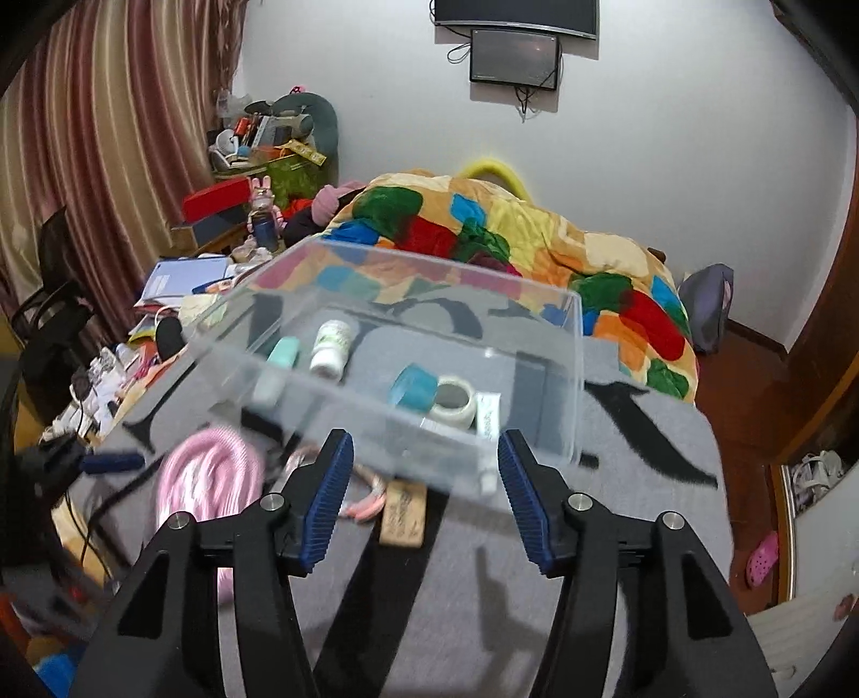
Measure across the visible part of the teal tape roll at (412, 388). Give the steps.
True size ≈ 2.9 cm
Edge pixels: (395, 379), (434, 401)
Size in pixels = √((434 − 395)² + (401 − 379)²) = 45 px
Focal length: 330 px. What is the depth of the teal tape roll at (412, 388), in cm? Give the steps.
Distance from the camera = focal length × true size / size in pixels = 330 × 2.9 / 45 = 21.3 cm
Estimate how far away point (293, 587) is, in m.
0.14
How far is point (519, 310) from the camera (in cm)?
26.5
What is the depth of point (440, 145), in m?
1.43
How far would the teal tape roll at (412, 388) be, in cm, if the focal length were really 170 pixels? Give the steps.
Distance from the camera = focal length × true size / size in pixels = 170 × 2.9 / 45 = 11.0 cm
